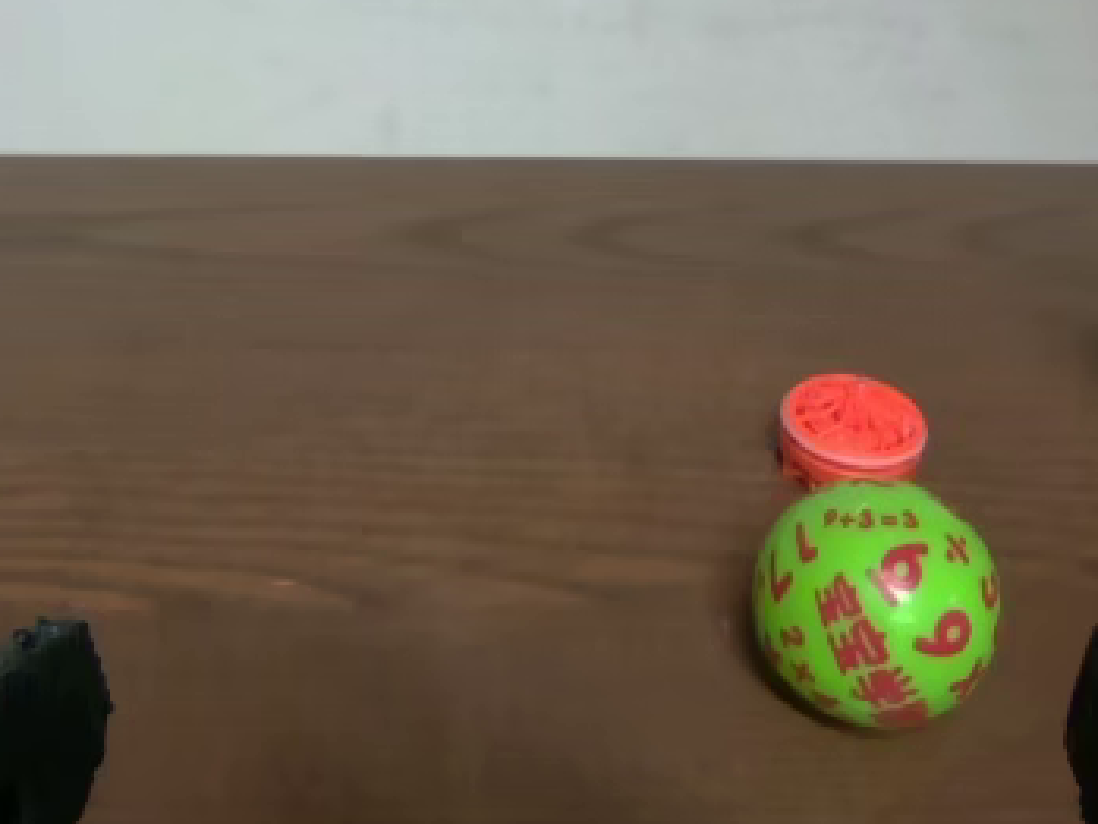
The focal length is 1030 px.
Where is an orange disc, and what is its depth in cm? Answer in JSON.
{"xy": [854, 423], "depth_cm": 36.7}
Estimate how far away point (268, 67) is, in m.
0.583
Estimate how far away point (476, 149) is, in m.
0.615
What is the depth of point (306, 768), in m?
0.273
